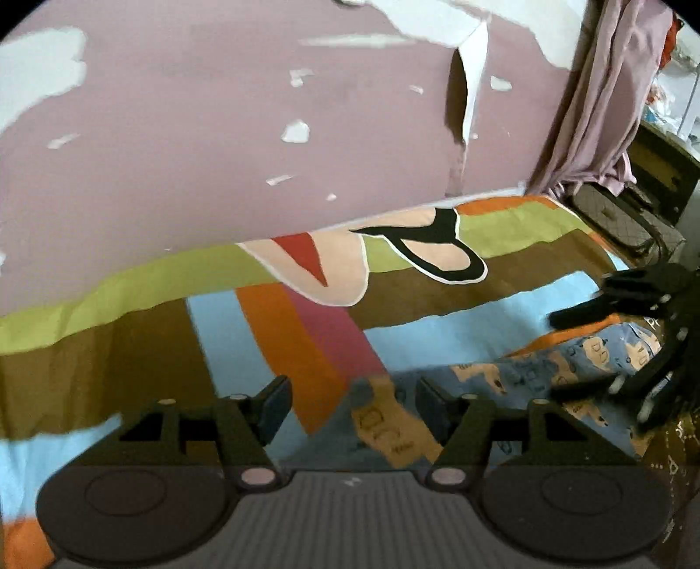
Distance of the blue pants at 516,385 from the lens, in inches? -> approximately 9.6 inches
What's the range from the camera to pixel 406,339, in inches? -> approximately 10.6 inches
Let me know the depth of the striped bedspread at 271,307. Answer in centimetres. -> approximately 25.3 centimetres
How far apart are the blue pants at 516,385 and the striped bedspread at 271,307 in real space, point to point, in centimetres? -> approximately 21.4 centimetres
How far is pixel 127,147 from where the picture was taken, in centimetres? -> approximately 19.0 centimetres
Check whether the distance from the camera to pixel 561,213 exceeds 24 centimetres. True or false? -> true
